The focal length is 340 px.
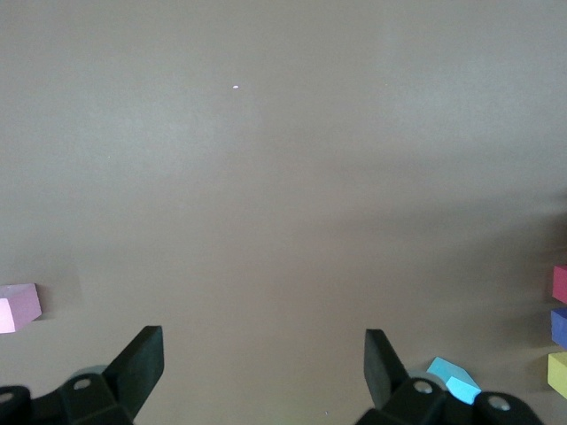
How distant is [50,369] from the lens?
63.1 cm

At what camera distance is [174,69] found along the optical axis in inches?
20.82

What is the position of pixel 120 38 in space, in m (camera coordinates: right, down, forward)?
(-0.253, -0.271, 0.519)

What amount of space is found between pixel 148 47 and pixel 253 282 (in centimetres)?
41.2

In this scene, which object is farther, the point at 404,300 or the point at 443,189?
the point at 404,300

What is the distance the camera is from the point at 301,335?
62.4 cm

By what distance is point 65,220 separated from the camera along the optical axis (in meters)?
0.575

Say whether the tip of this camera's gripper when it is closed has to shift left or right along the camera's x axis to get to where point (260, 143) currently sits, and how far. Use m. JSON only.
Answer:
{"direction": "left", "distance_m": 0.032}

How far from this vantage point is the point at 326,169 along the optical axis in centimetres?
56.3

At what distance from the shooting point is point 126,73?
1.735ft

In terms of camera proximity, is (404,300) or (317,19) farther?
(404,300)

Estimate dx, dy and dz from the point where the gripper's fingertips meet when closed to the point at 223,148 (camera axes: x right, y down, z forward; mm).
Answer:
(-91, -172, 390)

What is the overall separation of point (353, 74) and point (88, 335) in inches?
25.32

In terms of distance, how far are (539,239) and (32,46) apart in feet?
2.902

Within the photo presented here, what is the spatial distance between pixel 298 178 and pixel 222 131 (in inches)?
5.61

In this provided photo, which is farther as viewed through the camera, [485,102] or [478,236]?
[478,236]

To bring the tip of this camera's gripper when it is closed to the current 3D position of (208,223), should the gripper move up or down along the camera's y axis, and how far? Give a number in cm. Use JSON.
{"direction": "up", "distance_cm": 5.0}

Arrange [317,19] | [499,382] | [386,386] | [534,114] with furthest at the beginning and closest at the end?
[499,382]
[534,114]
[317,19]
[386,386]

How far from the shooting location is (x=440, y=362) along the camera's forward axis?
0.625 meters

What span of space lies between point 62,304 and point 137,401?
0.599 m

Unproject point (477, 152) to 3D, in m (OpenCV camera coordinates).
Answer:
(0.315, -0.105, 0.562)

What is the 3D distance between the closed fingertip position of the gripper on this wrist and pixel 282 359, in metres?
0.511

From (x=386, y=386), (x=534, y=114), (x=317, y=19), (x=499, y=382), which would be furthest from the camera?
(x=499, y=382)

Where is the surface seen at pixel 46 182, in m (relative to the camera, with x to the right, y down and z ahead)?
(-0.396, -0.055, 0.562)

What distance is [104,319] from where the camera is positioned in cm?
61.3

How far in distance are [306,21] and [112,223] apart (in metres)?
0.452

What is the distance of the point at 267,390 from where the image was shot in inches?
25.43
